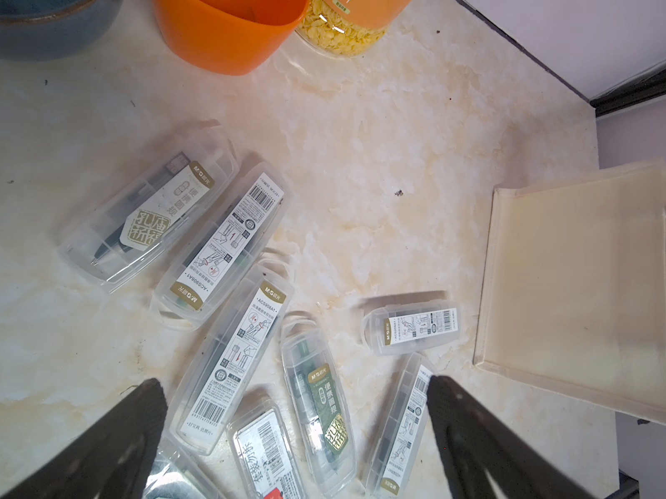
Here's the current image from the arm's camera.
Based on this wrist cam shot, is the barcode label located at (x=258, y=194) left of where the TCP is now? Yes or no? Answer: Yes
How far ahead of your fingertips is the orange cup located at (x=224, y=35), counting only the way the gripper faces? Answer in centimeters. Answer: 15.3 centimeters
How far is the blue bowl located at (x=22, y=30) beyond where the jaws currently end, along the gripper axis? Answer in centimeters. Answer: 9.9 centimeters
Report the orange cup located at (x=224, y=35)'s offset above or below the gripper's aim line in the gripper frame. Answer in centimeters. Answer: 11.6 centimeters up
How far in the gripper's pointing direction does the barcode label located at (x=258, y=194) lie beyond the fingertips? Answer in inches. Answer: 6.0 inches
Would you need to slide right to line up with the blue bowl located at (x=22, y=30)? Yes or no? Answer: No
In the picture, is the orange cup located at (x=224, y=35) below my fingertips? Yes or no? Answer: No
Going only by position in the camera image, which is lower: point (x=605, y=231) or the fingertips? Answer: The fingertips
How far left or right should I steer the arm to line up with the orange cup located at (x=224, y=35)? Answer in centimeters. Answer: 4.4 centimeters left
